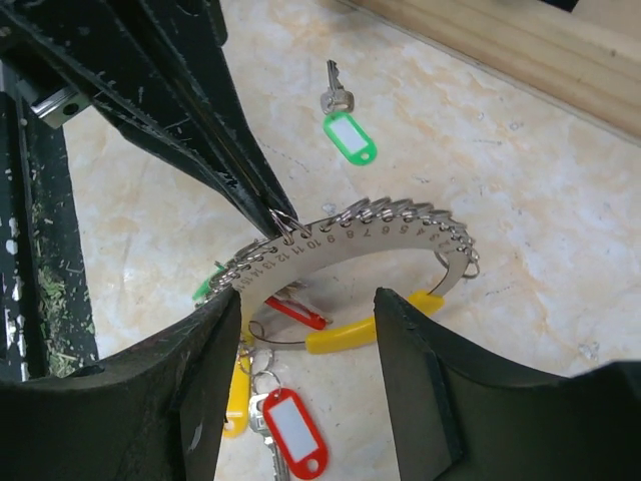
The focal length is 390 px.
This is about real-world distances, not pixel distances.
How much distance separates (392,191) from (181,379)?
206mm

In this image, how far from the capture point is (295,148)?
278mm

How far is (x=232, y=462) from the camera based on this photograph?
20.7 centimetres

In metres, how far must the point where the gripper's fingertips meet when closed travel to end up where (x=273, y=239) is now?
0.026

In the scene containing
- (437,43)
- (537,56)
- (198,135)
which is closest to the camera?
(198,135)

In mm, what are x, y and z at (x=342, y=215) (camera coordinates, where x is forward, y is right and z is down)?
(148, 8, -10)

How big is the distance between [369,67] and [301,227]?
20.7cm

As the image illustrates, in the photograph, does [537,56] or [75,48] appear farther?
[537,56]

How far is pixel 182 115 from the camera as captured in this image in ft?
0.374

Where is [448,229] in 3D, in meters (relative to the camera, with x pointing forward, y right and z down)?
(0.156, 0.051, -0.005)

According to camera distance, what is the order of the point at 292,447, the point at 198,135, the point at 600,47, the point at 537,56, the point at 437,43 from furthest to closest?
the point at 437,43 > the point at 537,56 > the point at 600,47 > the point at 292,447 > the point at 198,135

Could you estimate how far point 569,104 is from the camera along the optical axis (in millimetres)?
272

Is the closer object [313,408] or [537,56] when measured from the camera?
[313,408]

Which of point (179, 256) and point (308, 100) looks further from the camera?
point (308, 100)

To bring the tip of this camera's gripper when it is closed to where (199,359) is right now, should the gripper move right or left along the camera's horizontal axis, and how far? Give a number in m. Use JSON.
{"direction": "left", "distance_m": 0.025}

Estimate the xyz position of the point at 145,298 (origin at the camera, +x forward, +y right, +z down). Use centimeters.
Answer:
(24.5, -10.9, 3.4)

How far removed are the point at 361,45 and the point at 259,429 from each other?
0.285 metres

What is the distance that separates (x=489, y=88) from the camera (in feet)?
0.944

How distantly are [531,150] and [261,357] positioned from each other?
0.223 meters

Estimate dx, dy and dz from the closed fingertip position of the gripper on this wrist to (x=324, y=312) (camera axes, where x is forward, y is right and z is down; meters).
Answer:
(0.085, 0.006, 0.021)

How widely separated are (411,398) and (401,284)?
5.57 inches

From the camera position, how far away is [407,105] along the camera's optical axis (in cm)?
28.6

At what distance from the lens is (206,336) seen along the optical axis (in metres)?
0.100

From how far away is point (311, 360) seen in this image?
224 mm

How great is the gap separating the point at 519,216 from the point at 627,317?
0.081 metres

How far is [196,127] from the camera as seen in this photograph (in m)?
0.117

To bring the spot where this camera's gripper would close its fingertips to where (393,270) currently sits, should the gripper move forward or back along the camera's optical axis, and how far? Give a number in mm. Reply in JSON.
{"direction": "forward", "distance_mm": 92}
